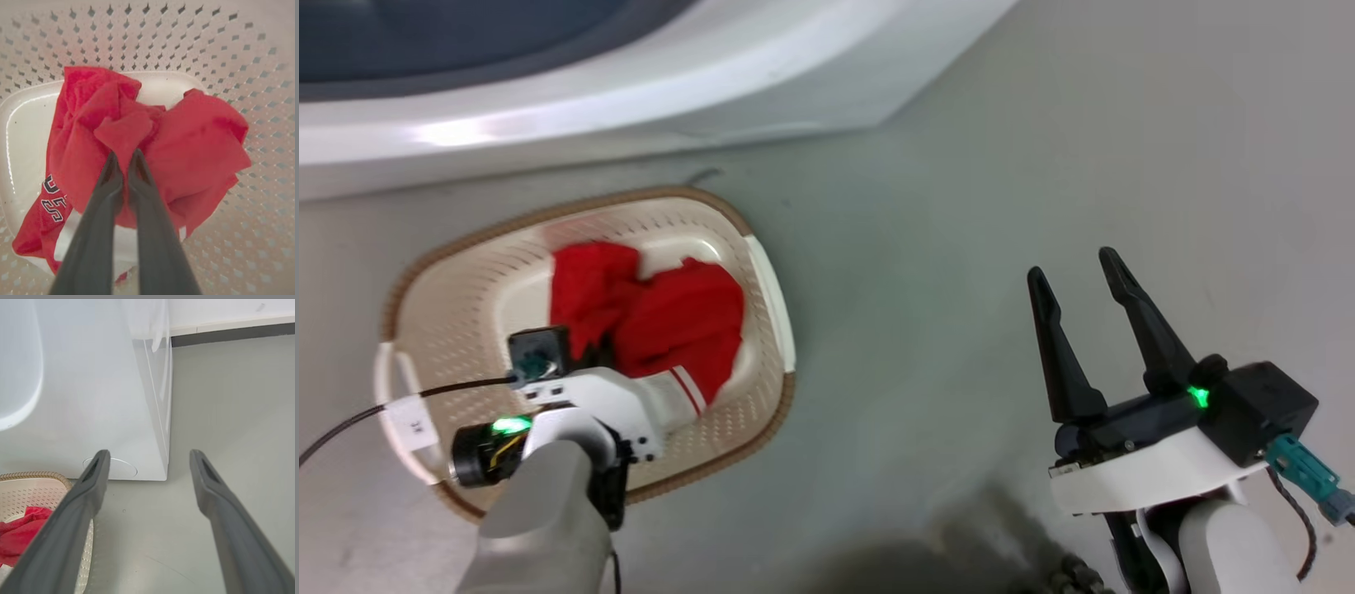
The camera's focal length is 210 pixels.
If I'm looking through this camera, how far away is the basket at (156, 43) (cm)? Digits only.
16.8
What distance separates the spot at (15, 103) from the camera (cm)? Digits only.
20.6
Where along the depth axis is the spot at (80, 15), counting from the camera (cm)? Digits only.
13.0
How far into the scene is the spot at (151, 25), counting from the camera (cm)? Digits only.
14.9
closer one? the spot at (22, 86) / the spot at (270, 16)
spot at (270, 16)
